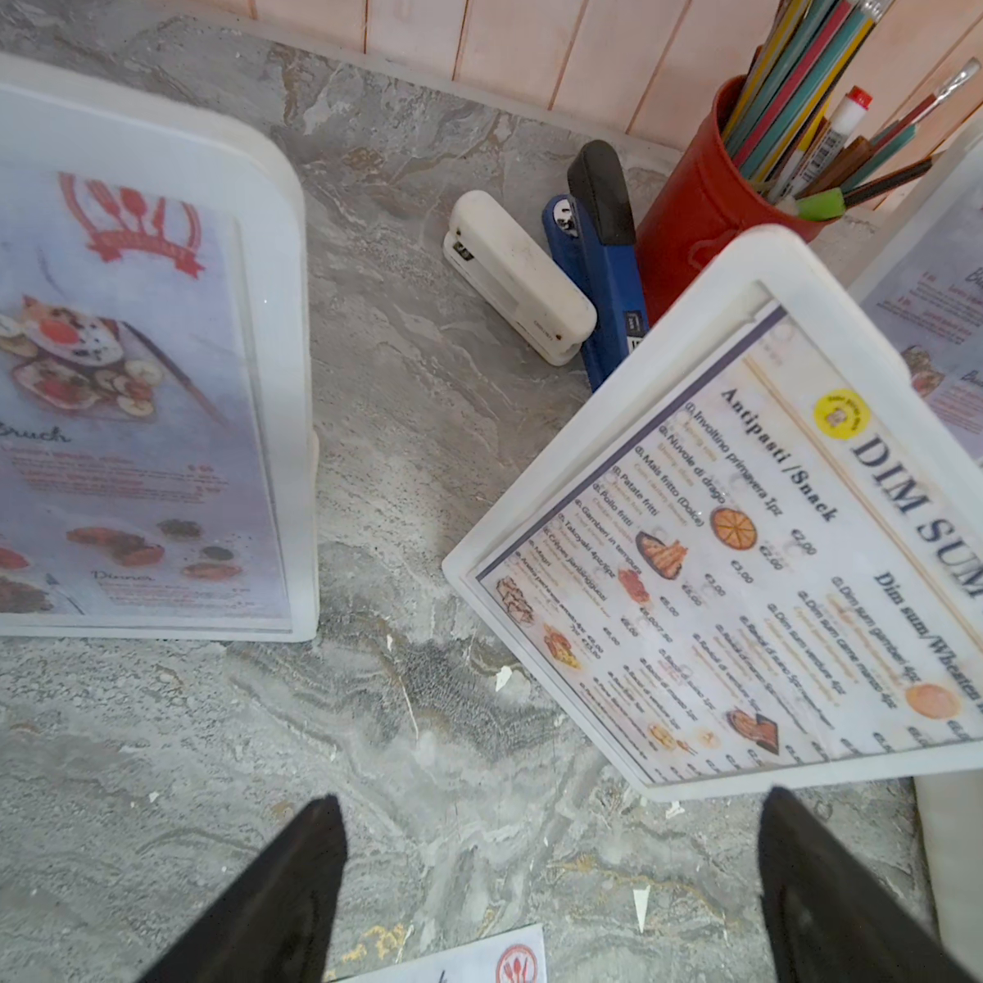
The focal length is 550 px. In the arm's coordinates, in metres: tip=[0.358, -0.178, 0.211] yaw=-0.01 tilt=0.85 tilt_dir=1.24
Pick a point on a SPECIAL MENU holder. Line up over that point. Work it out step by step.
SPECIAL MENU holder: at (33, 383)
Where the gripper would land: (416, 742)
Offset right in the picture ≈ -0.111 m
Offset up in the picture ≈ 0.084 m
Picture right, in the arm's axes = (cos(yaw), sin(yaw)) = (cos(-0.01), sin(-0.01)) = (1.000, -0.010)
Picture up, in the arm's axes = (-sin(yaw), cos(yaw)) = (0.010, 1.000)
Move = offset right * picture right + offset up * picture up = -0.111 * (1.000, -0.010) + 0.084 * (0.010, 1.000) = (-0.110, 0.085) m
Target = tip + move = (0.358, -0.178) + (-0.110, 0.085) = (0.248, -0.093) m
Distance to move = sqrt((-0.110)^2 + 0.085^2) = 0.139 m
Already lined up (within 0.02 m)? 0.139 >= 0.02, so no
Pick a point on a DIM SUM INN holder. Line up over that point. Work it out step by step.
DIM SUM INN holder: at (797, 596)
Where the gripper would land: (416, 742)
Offset right in the picture ≈ 0.100 m
Offset up in the picture ≈ 0.047 m
Picture right, in the arm's axes = (cos(yaw), sin(yaw)) = (cos(-0.01), sin(-0.01)) = (1.000, -0.010)
Picture up, in the arm's axes = (-sin(yaw), cos(yaw)) = (0.010, 1.000)
Move = offset right * picture right + offset up * picture up = 0.100 * (1.000, -0.010) + 0.047 * (0.010, 1.000) = (0.100, 0.046) m
Target = tip + move = (0.358, -0.178) + (0.100, 0.046) = (0.458, -0.132) m
Distance to move = sqrt(0.100^2 + 0.046^2) = 0.110 m
Already lined up (within 0.02 m)? 0.110 >= 0.02, so no
